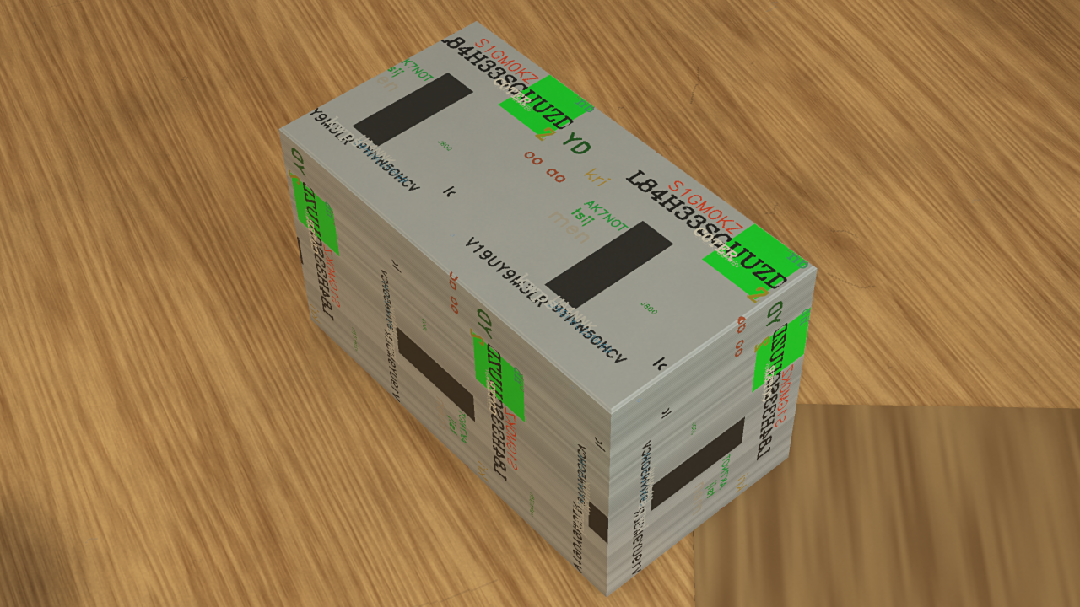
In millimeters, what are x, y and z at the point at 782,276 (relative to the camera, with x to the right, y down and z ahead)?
(57, -6, 400)

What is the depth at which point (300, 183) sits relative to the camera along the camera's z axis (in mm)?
446

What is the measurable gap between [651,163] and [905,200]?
12.9cm

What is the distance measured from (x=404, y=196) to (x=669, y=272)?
69mm

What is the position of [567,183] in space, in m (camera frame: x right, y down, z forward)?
(0.007, -0.030, 0.423)

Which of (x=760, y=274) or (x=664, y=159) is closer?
(x=760, y=274)

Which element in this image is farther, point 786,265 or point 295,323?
point 295,323

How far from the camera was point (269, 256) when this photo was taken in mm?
513

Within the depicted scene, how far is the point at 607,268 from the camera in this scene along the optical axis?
1.321 ft

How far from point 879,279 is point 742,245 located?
109 millimetres

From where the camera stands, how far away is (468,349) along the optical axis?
16.39 inches

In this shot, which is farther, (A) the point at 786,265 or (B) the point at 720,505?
(B) the point at 720,505

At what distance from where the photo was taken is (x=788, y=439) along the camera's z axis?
0.450 meters

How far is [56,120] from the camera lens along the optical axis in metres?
0.556

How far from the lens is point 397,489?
45.4 cm

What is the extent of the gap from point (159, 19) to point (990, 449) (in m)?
0.317

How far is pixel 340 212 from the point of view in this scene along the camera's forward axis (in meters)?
0.435
